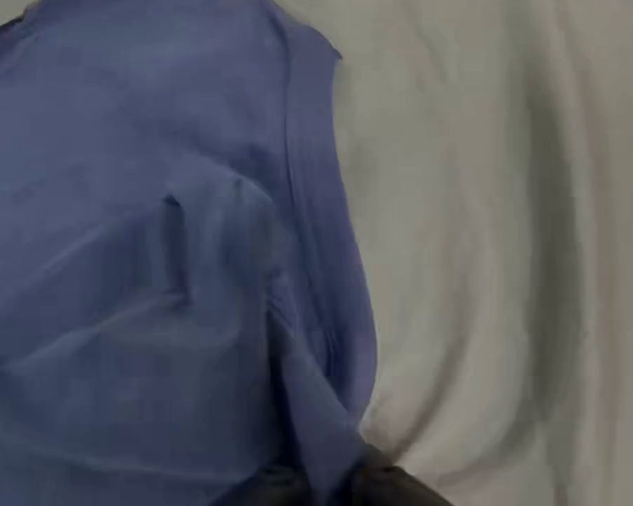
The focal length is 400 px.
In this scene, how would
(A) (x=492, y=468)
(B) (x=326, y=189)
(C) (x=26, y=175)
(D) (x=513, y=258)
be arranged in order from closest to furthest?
(A) (x=492, y=468), (D) (x=513, y=258), (B) (x=326, y=189), (C) (x=26, y=175)

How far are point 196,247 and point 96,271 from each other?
0.144 feet

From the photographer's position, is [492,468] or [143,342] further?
[143,342]

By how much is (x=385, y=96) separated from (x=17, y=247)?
6.88 inches

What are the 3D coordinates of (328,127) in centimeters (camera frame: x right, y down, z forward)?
(0.5, -5.0, 15.3)

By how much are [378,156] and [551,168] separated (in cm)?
6.7

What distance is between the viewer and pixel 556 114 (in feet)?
0.473

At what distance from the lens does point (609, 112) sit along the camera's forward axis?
0.471 ft

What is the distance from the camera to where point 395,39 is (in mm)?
174

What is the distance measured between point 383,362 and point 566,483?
0.225ft

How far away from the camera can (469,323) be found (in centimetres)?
11.3

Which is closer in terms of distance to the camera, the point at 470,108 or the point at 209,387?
the point at 209,387

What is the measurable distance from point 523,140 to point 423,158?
0.142 feet

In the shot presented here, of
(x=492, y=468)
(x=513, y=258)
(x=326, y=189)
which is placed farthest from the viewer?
(x=326, y=189)

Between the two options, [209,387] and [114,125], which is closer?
[209,387]

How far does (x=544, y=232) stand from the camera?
12.2cm

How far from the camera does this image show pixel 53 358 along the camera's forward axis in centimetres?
12.7

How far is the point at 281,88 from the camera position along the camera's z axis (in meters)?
0.166

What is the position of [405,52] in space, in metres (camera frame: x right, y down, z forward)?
(0.041, -0.094, 0.169)

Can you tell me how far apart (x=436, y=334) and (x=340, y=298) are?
0.105ft

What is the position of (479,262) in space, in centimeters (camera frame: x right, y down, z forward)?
(5.2, 0.2, 12.1)

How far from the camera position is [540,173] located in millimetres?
133

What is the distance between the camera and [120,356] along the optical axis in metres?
0.127
